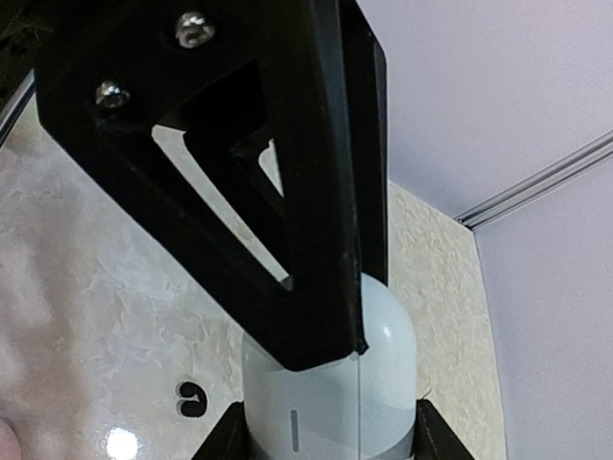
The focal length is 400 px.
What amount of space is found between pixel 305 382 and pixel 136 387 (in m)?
0.233

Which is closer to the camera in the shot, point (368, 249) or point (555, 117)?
point (368, 249)

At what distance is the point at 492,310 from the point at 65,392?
0.652m

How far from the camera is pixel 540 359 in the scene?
536 mm

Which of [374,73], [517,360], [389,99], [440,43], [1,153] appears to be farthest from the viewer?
[517,360]

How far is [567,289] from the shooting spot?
0.540 m

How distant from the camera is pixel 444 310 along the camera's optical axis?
1.759 feet

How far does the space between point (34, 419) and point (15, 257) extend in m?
0.113

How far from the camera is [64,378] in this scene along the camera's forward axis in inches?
8.76

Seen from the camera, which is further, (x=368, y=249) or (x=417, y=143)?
(x=417, y=143)

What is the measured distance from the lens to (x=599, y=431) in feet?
1.346

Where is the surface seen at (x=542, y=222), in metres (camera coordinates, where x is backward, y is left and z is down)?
(-0.617, -0.418, -0.011)

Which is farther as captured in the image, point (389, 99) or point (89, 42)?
point (389, 99)

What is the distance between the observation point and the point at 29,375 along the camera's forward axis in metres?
0.207

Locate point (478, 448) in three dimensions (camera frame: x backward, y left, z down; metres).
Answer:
(-0.460, -0.237, 0.309)

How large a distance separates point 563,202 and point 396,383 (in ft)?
2.223

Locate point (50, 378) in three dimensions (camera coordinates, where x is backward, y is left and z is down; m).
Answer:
(-0.216, 0.172, 0.100)

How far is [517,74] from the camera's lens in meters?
0.457

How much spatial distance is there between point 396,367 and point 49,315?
25.3cm

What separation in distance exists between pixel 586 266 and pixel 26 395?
71.2 centimetres

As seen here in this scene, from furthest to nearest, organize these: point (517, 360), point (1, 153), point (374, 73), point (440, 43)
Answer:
point (517, 360), point (440, 43), point (1, 153), point (374, 73)

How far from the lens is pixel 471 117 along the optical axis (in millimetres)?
532

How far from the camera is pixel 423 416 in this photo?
81mm
